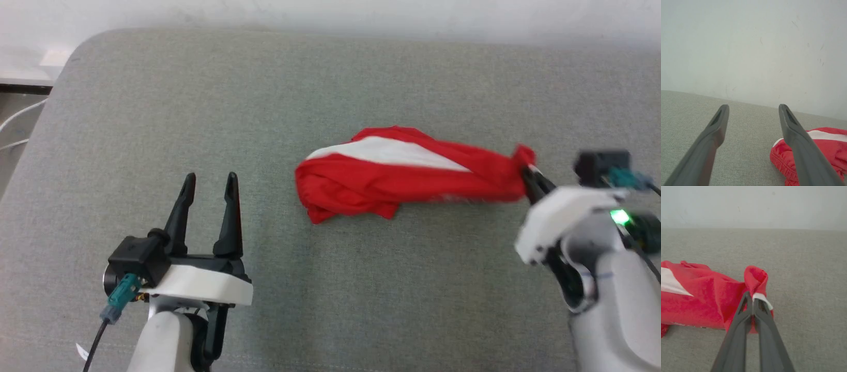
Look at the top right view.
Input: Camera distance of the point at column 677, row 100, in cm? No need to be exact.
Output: Relative to the camera, the point at column 677, row 100 sits at a depth of 41 centimeters.
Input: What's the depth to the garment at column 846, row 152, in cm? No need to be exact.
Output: From the lens, the garment at column 846, row 152 is about 21 centimeters away.
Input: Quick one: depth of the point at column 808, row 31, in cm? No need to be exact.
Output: The range from the camera to the point at column 808, row 31 is 52 centimeters.
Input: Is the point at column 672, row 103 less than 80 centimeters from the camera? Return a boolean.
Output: True
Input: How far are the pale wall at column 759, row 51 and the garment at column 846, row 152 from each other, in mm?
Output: The vector from the pale wall at column 759, row 51 to the garment at column 846, row 152 has a length of 468 millimeters.
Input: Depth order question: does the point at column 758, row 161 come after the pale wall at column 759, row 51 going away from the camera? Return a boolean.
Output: False
